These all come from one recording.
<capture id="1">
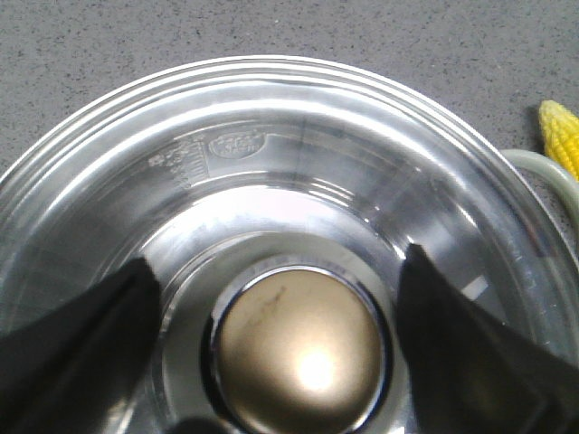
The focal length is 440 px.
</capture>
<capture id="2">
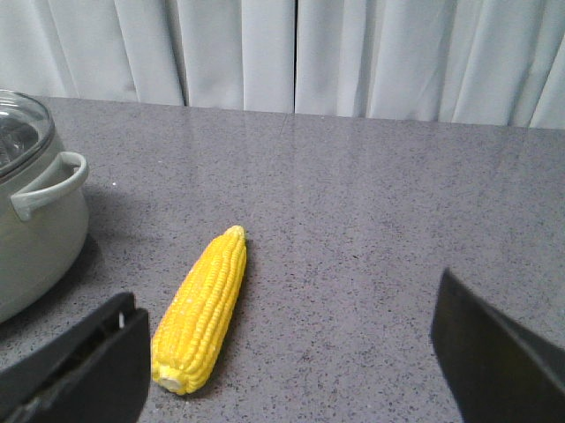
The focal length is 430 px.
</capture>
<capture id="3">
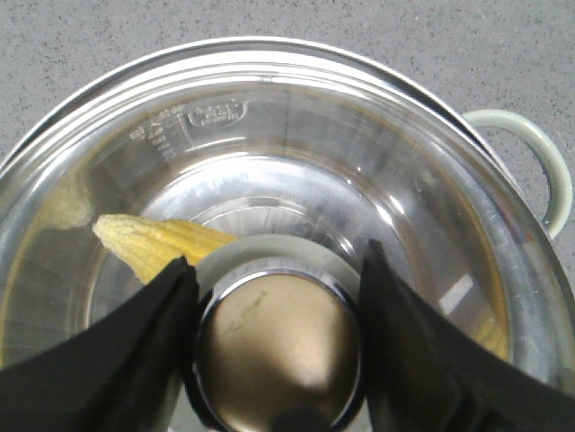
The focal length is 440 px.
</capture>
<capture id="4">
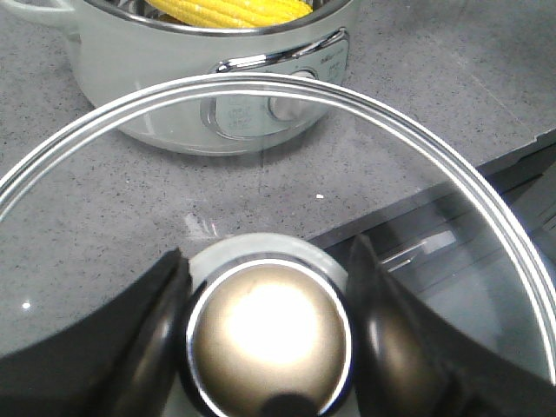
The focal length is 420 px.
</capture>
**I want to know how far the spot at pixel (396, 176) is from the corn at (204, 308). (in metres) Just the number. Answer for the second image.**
0.347

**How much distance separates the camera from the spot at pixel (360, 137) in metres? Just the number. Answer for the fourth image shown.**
0.411

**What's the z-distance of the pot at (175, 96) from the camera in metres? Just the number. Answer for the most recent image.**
0.175

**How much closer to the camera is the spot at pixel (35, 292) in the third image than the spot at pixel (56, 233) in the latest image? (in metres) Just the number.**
0.125

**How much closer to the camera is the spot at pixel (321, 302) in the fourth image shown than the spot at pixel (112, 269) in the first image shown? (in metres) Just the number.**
0.102

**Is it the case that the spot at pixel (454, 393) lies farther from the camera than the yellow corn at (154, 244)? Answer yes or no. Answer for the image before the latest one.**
No

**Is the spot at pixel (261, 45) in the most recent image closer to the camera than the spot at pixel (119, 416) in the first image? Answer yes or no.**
No

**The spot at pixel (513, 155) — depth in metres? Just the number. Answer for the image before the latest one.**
0.347

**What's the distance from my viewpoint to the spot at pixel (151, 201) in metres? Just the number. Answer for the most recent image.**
0.343

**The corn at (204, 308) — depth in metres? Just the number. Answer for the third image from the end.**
0.342

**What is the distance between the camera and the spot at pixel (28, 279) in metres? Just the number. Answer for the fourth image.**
0.297

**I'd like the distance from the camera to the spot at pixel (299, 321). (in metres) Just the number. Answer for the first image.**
0.103

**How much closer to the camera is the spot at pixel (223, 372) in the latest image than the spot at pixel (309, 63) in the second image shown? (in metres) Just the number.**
0.606

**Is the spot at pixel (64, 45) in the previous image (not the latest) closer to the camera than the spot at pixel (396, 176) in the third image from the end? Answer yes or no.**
Yes

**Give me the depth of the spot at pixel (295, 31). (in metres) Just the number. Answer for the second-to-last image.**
0.366

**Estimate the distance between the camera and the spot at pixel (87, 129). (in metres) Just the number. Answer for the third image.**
0.189

